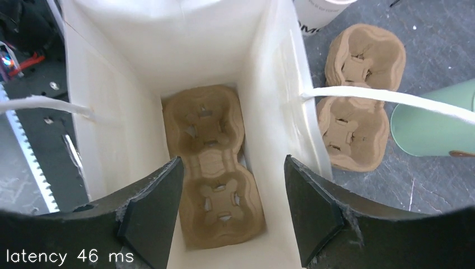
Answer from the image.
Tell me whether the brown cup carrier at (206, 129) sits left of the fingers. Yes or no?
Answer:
yes
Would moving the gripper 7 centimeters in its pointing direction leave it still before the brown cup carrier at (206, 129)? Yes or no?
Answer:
yes
